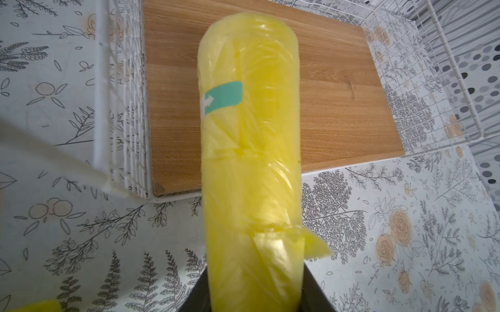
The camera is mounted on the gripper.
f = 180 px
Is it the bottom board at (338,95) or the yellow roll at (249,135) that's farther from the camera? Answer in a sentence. Ranking the bottom board at (338,95) and the yellow roll at (249,135) by depth, the farther comes out as the bottom board.
